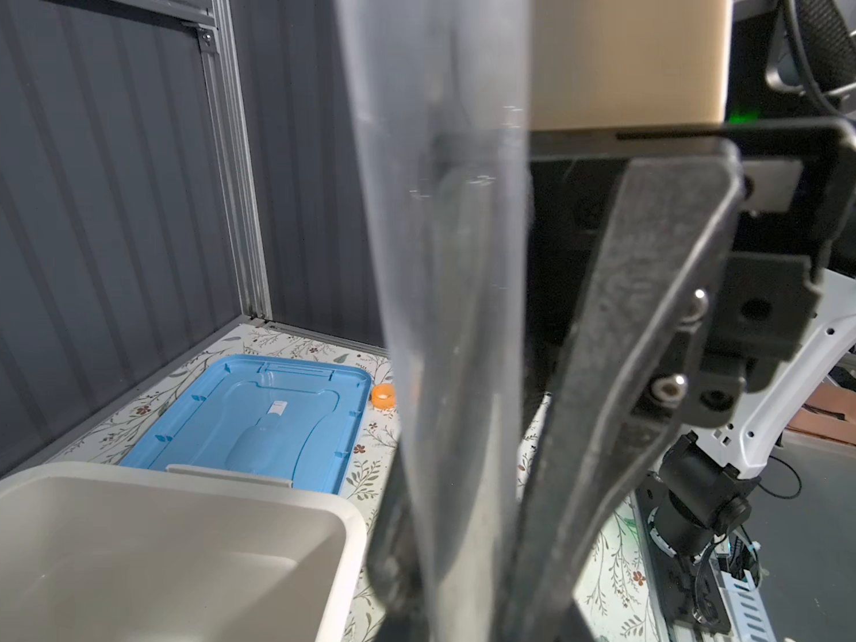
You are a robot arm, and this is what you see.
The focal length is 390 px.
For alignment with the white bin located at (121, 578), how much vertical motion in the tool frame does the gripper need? Down by 7.5 inches.
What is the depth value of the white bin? 11.5 inches.
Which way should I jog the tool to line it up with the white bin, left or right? Left.
